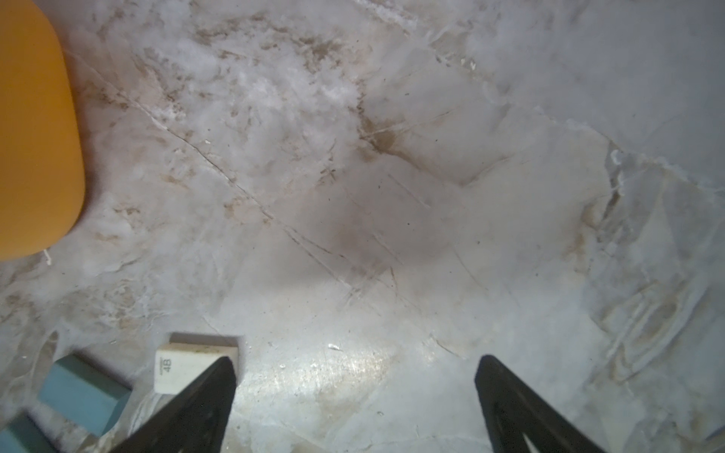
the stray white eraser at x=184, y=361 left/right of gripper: left
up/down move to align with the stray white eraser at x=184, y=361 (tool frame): down by 4.1 cm
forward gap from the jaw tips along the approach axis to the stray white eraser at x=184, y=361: 3.3 cm
